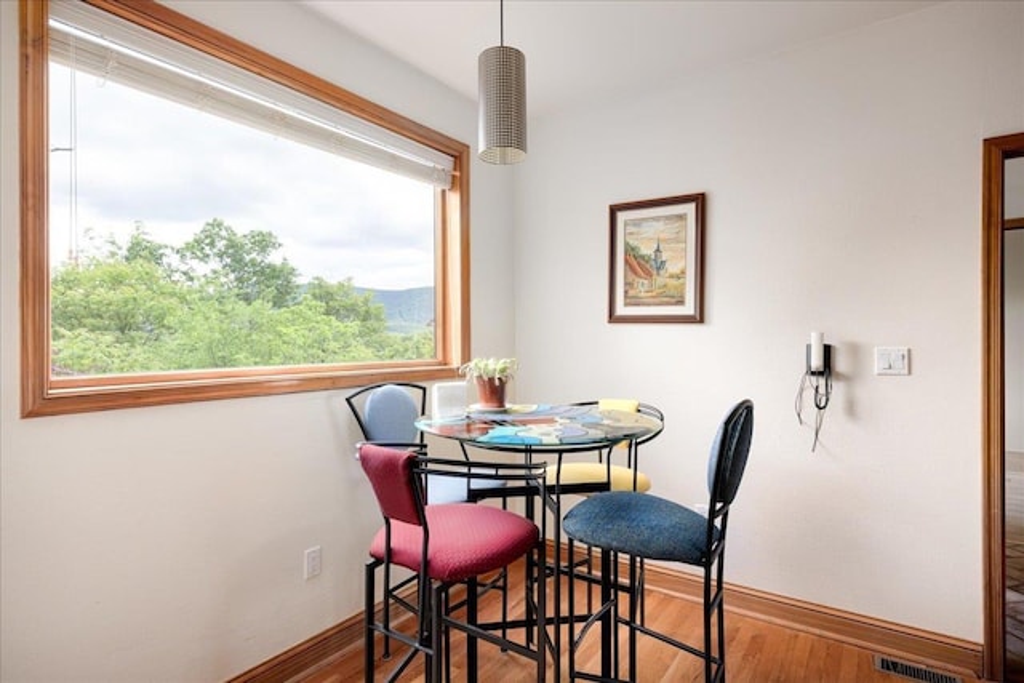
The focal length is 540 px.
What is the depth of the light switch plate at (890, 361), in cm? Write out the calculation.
Endpoints: (873, 361), (910, 361)
True size: about 15.5 cm
Size in pixels = 910 - 873 = 37 px
Distance = focal length * true size / size in pixels = 540 * 15.5 / 37 = 226.2 cm
